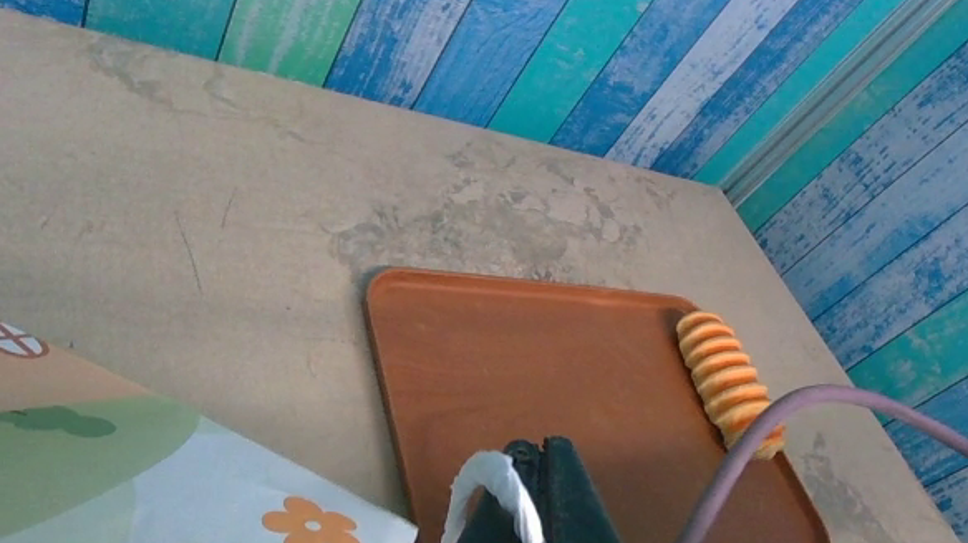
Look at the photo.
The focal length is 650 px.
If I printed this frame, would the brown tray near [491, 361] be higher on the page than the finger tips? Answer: Yes.
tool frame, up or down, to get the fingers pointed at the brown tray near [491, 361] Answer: It's down in the gripper's frame.
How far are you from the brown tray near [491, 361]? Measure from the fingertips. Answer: My estimate: 38.2 centimetres.
